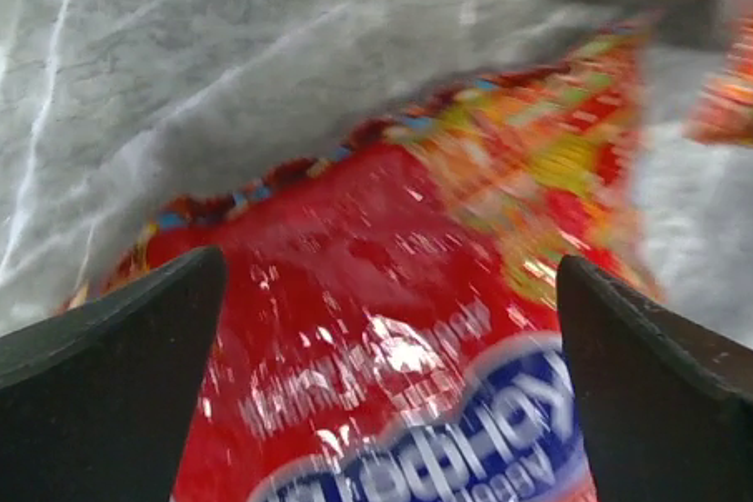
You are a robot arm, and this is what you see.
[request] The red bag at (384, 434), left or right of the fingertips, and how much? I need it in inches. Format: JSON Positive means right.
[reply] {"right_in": -0.1}
